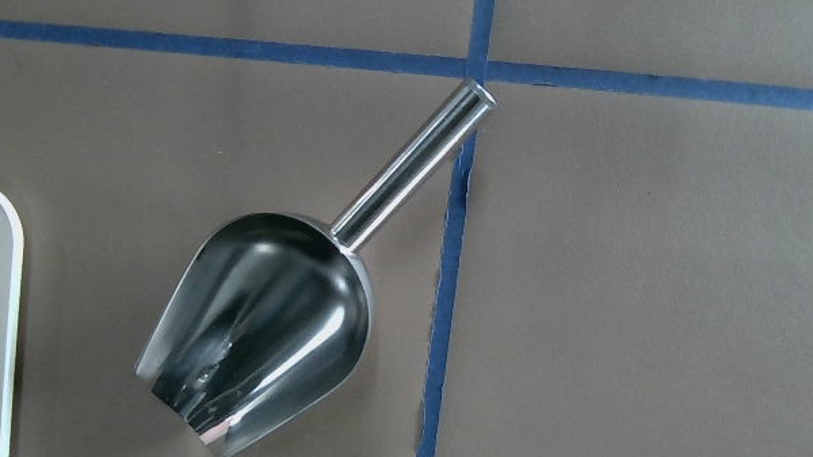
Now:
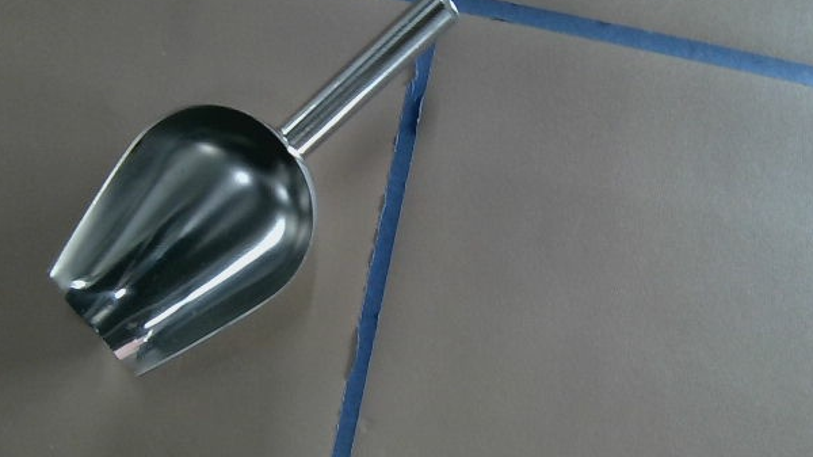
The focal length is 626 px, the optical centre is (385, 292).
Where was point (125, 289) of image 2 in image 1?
[204, 378]
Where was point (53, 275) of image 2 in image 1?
[139, 371]
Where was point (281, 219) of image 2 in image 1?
[340, 307]
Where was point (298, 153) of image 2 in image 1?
[350, 251]
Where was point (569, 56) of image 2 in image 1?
[619, 114]
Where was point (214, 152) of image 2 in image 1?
[274, 249]
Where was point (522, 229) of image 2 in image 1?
[582, 294]
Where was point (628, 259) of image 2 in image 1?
[697, 316]
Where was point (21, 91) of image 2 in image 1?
[97, 200]
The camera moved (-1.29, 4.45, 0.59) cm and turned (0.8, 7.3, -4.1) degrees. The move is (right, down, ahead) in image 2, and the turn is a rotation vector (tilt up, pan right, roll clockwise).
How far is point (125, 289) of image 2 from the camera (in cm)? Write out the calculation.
In image 1: (204, 378)
Lens distortion: small
Corrected for the turn = (204, 378) rotated by (-0.8, -7.3, 4.1) degrees = (107, 374)
Parallax in y = 374 - 289 = 85 px
Pixels from centre = 374 - 292 = 82 px
Depth = (focal length * move down - pixels from centre * move ahead) / parallax = (626 * 4.45 - 82 * 0.59) / 85 = (2785.7 - 48.38) / 85 = 2737.32 / 85 = 32.2 cm
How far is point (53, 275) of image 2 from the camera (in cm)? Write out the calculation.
In image 1: (139, 371)
Lens distortion: small
Corrected for the turn = (139, 371) rotated by (-0.8, -7.3, 4.1) degrees = (35, 363)
Parallax in y = 363 - 275 = 88 px
Pixels from centre = 363 - 292 = 71 px
Depth = (focal length * move down - pixels from centre * move ahead) / parallax = (626 * 4.45 - 71 * 0.59) / 88 = (2785.7 - 41.89) / 88 = 2743.81 / 88 = 31.2 cm
